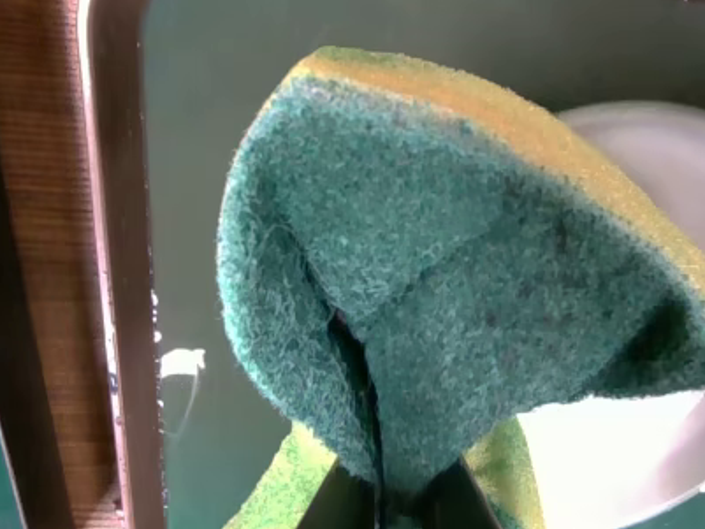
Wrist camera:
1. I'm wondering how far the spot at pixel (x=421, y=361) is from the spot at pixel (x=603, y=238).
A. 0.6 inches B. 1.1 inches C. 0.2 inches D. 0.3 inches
B. 1.1 inches
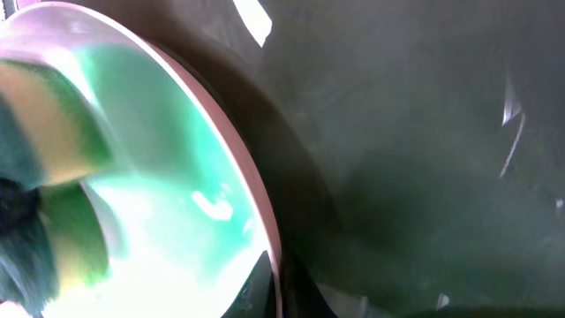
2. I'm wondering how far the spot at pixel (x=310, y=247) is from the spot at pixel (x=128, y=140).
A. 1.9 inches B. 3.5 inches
B. 3.5 inches
